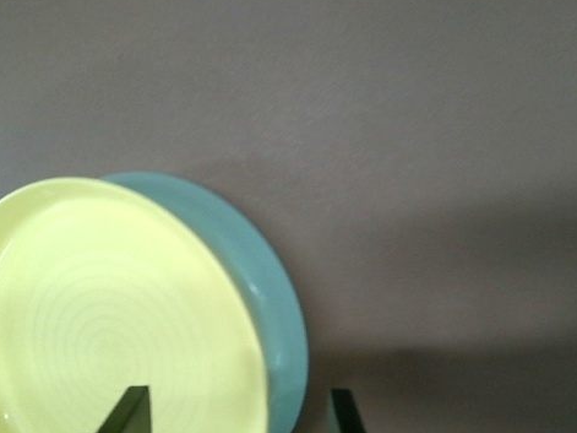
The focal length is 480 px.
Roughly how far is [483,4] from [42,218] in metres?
0.220

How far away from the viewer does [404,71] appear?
0.199 m

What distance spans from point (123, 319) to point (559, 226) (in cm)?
19.6

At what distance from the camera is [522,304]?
0.192 m

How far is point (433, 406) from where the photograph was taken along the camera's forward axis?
8.04 inches

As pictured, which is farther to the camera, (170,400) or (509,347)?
(170,400)

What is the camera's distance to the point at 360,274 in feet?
0.689

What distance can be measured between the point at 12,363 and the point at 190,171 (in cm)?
14.6

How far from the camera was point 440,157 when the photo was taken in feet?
0.648

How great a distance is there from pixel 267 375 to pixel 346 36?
14.8 centimetres

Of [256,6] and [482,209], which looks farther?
[256,6]

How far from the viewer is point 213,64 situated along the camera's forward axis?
22.3 centimetres

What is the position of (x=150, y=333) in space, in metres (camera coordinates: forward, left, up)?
(0.223, 0.066, -0.056)

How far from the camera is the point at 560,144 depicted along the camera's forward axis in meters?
0.185

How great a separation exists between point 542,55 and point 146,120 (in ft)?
0.574

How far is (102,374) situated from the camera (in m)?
0.234

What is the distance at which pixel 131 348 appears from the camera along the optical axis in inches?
8.93

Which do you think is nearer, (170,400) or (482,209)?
(482,209)

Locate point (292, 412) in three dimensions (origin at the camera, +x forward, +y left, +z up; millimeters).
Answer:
(211, -2, -89)

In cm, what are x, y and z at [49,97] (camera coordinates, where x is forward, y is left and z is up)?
(25.2, 12.8, 6.4)
